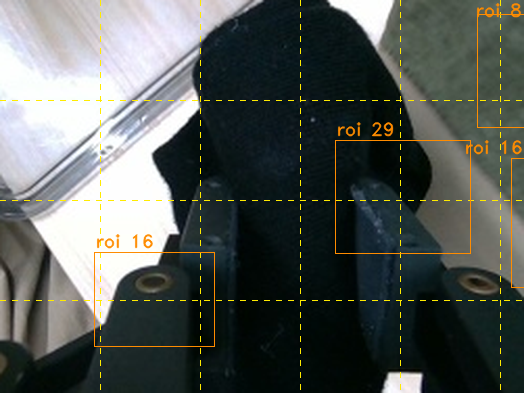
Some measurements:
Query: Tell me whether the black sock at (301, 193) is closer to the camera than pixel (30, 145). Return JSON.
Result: {"answer": true}
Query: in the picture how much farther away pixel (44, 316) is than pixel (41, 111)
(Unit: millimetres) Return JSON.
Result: {"answer_mm": 57}
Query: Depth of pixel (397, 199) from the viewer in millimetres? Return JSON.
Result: {"answer_mm": 92}
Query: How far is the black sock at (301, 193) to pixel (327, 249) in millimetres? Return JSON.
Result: {"answer_mm": 13}
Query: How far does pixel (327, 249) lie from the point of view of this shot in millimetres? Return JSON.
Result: {"answer_mm": 93}
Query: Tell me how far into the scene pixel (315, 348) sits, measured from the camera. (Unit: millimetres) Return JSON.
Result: {"answer_mm": 94}
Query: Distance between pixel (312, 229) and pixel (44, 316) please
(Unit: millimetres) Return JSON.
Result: {"answer_mm": 234}
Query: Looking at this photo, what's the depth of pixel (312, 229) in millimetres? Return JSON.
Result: {"answer_mm": 92}
